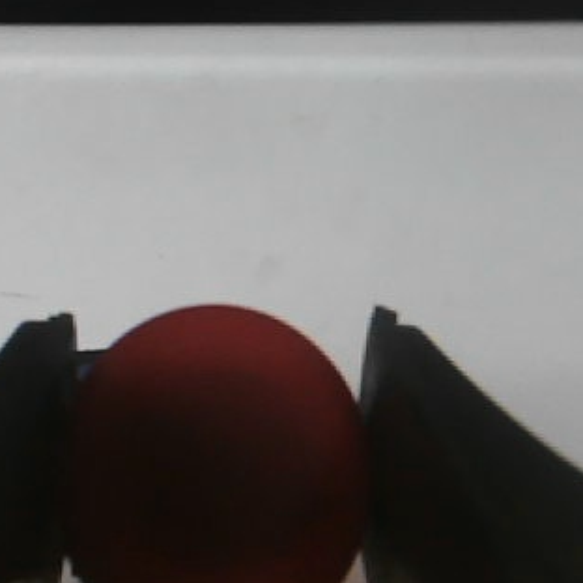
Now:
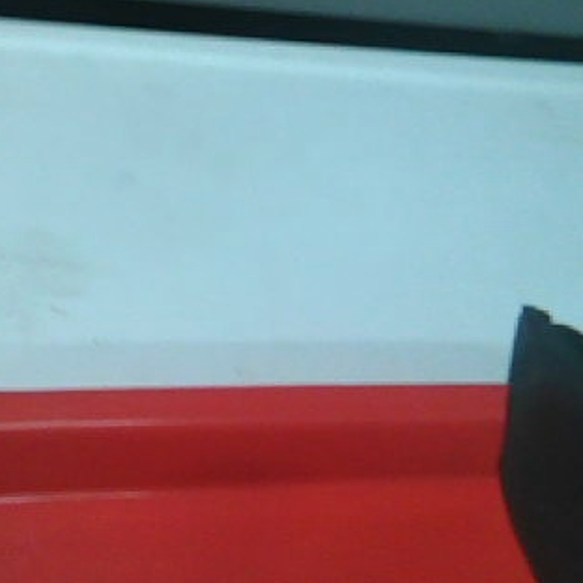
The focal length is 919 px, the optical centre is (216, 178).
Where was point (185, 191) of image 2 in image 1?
[354, 296]
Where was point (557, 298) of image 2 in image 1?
out of view
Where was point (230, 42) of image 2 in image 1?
[408, 48]
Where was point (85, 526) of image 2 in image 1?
out of view
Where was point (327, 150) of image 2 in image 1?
[540, 214]
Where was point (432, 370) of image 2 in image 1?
out of view
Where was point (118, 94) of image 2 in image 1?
[262, 148]
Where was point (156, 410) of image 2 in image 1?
out of view
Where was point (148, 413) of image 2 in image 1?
out of view
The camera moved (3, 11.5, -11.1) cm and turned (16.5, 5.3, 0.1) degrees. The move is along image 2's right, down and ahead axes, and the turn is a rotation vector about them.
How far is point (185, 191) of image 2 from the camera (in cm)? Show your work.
Match in image 1: (354, 296)
Lens distortion: small
With the camera's turn undone = (354, 296) rotated by (-16.5, -5.3, -0.1) degrees = (276, 581)
Parallax in y = 581 - 191 = 390 px
Pixels from centre = 581 - 178 = 403 px
Depth = (focal length × move down - pixels from centre × move ahead) / parallax = (919 × 11.5 - 403 × (-11.1)) / 390 = (10568.5 - (-4473.3)) / 390 = 15041.8 / 390 = 38.6 cm
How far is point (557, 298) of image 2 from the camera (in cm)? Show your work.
Match in image 1: out of view, so can't triangulate
Estimated depth ≈ 39.9 cm
